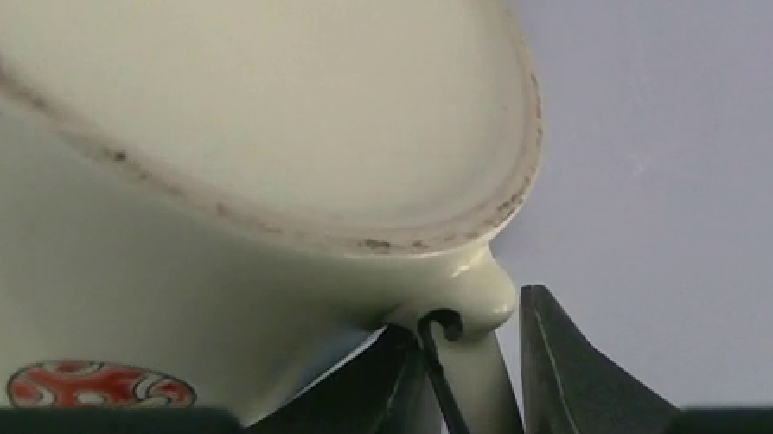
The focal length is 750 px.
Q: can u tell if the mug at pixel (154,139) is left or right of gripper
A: left
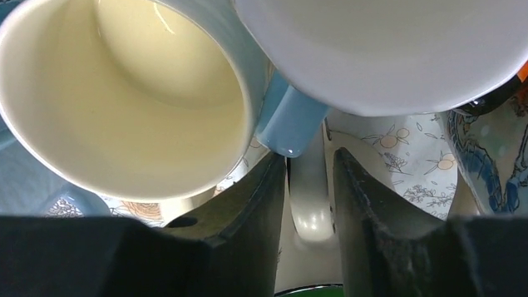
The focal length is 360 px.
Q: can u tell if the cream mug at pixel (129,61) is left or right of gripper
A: left
